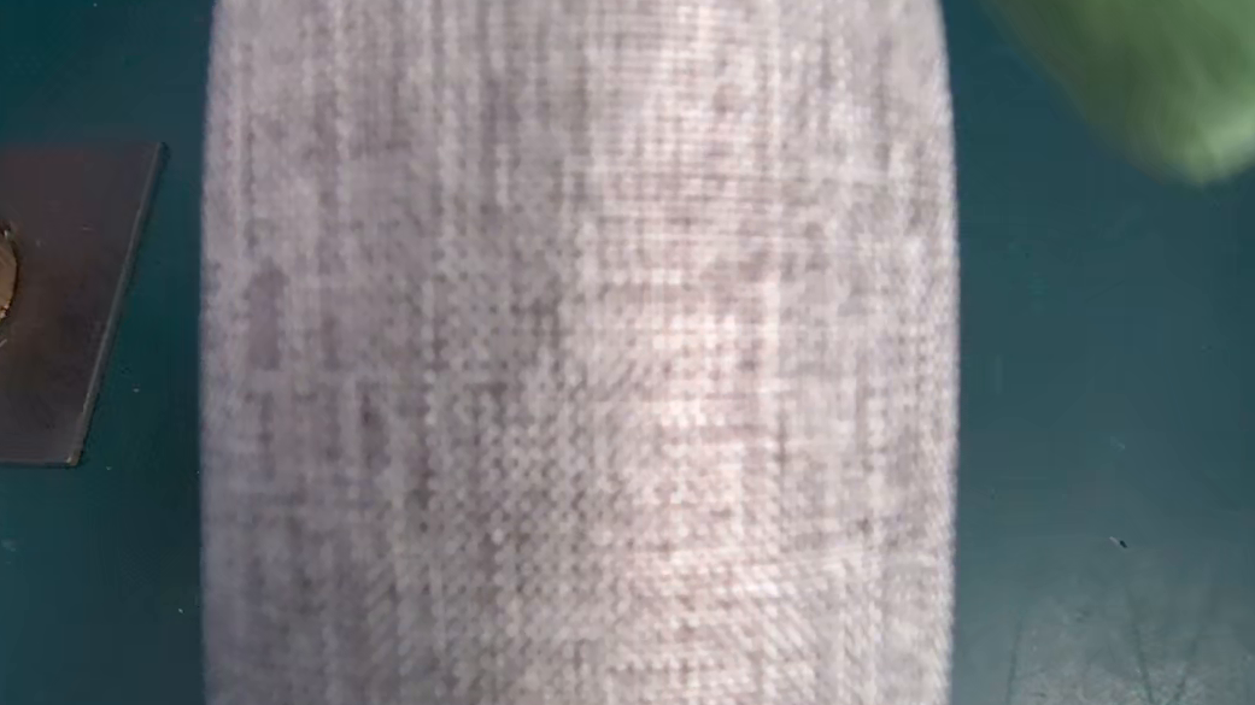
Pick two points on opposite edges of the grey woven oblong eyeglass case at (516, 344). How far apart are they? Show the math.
Real span ≈ 5.6 cm
Opposite edges: (204, 344), (956, 344)
Span in pixels = 956 − 204 = 752 px
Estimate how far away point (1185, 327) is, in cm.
26.5
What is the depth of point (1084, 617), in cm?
24.1
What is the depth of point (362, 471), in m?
0.05
